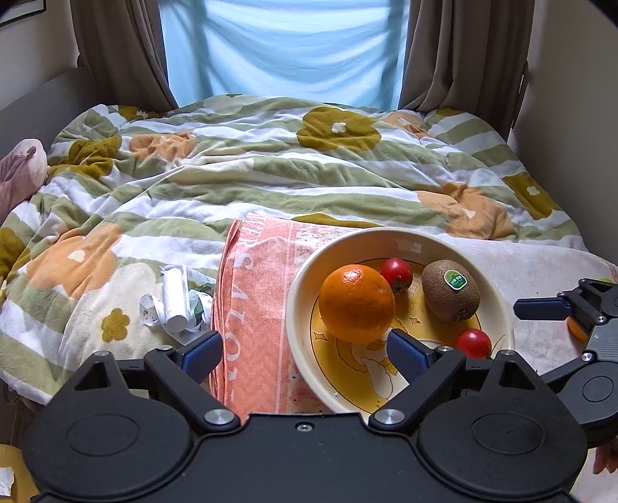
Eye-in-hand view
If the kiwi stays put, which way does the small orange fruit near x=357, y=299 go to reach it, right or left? right
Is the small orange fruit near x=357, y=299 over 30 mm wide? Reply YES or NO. YES
